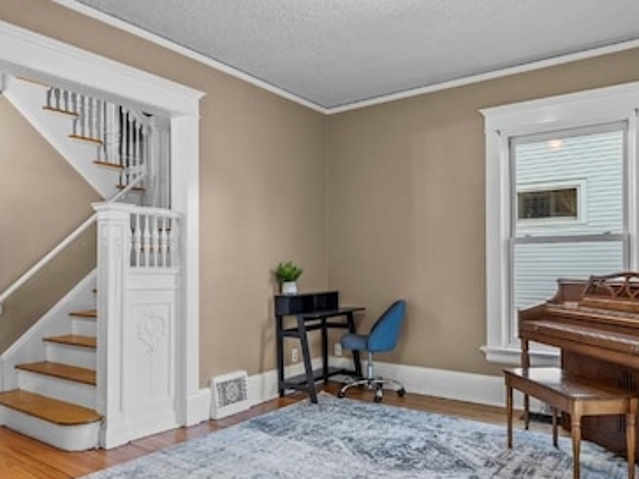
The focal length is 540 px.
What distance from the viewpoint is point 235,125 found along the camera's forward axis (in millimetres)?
4401

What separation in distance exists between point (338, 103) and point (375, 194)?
0.97 m

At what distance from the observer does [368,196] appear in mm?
5180

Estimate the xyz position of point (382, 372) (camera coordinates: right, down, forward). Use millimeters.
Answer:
(583, 1241, 5003)

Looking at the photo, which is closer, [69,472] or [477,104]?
[69,472]

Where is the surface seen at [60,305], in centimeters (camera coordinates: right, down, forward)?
(-219, 56, 446)

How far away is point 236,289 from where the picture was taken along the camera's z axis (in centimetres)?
435

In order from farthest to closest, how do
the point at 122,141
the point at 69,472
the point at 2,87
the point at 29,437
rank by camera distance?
the point at 122,141 > the point at 2,87 > the point at 29,437 > the point at 69,472

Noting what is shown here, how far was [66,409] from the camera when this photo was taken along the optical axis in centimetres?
349

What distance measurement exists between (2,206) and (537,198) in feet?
14.0

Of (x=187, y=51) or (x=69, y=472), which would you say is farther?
(x=187, y=51)

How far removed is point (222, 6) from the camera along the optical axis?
330cm

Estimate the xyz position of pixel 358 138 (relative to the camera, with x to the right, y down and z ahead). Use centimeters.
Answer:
(37, -97, 528)

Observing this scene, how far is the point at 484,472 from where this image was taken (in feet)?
9.63

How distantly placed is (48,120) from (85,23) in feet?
5.15

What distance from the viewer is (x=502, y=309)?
4.38m

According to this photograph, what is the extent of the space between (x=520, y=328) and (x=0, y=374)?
3874 mm

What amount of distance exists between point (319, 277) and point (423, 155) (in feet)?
4.99

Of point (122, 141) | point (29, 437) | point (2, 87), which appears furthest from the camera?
point (122, 141)

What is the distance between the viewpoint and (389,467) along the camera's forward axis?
9.85 feet

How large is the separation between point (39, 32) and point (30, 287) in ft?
7.38

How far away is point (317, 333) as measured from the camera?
17.5 ft

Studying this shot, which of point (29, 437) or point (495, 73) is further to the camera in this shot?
point (495, 73)
